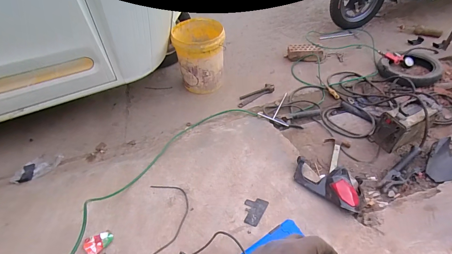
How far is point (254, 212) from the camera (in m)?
1.036
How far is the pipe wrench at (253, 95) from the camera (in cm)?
170.8
